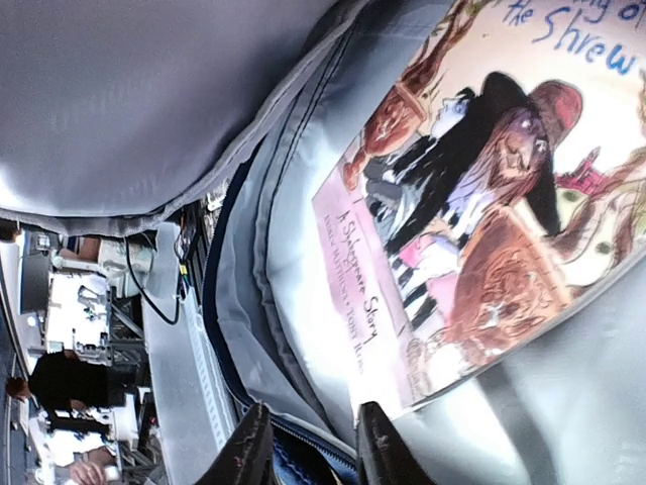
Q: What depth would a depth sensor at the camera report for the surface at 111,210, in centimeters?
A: 11 centimeters
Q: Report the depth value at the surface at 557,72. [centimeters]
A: 8 centimeters
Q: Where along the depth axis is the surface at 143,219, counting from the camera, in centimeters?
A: 13 centimeters
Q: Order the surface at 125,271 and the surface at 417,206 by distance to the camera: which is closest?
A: the surface at 417,206
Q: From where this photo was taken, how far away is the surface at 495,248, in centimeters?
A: 9 centimeters
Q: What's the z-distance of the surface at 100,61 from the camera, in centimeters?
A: 8 centimeters
